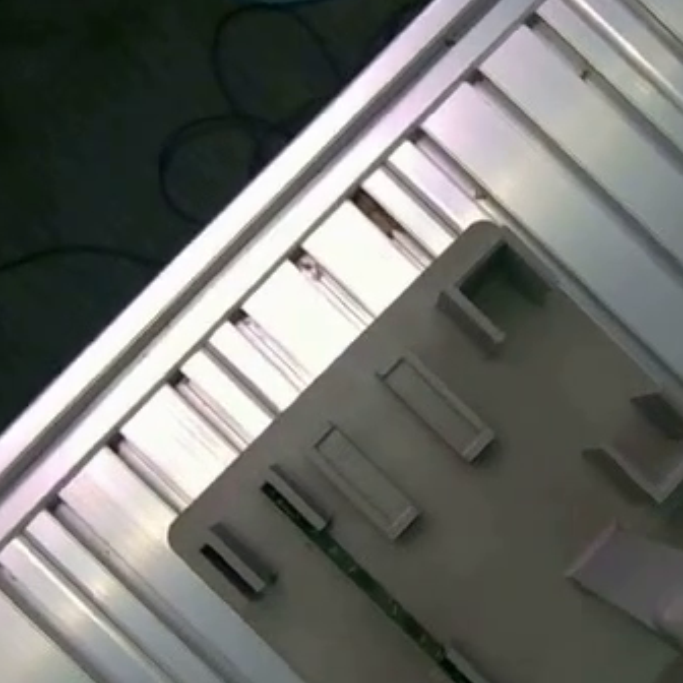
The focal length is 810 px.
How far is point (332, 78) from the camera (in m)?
1.212
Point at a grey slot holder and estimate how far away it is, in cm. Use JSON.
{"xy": [407, 377], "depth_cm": 35.6}
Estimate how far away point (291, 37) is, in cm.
121.3
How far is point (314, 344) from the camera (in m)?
0.372
